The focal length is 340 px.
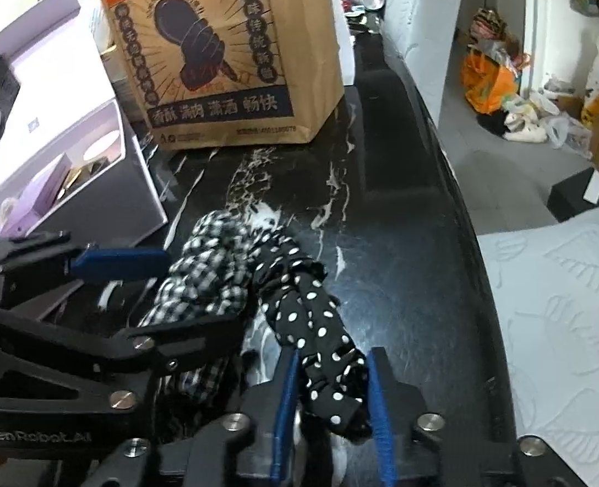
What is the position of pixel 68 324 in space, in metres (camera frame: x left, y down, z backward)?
(0.160, 0.051, -0.188)

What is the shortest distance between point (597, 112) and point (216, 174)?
6.104 feet

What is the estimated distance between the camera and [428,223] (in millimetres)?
169

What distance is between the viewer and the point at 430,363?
12.1 centimetres

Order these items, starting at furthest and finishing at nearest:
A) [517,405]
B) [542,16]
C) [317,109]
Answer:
[542,16]
[517,405]
[317,109]

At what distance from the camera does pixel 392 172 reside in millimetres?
204

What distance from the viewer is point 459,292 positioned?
0.138m

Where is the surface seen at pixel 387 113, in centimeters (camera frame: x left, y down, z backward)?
(-6.9, -10.7, -25.7)

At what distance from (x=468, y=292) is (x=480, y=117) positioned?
1.737 m

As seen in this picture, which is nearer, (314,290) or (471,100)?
(314,290)

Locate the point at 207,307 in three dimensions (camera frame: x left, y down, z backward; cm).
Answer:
(4.0, 2.7, -14.2)

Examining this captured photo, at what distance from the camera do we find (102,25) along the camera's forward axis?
16.74 inches

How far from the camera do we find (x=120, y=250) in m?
0.167

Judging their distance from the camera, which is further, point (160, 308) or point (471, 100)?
point (471, 100)

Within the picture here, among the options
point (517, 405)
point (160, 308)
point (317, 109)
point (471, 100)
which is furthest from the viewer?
point (471, 100)

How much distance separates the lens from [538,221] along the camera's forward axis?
3.263 ft

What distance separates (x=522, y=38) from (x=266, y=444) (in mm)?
2075

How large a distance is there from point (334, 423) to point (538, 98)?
1937mm

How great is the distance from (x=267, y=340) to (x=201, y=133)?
0.194m

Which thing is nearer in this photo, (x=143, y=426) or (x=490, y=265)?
(x=143, y=426)

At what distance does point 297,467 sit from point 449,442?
0.221 ft

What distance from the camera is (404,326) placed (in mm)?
135

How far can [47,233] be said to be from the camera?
154 mm
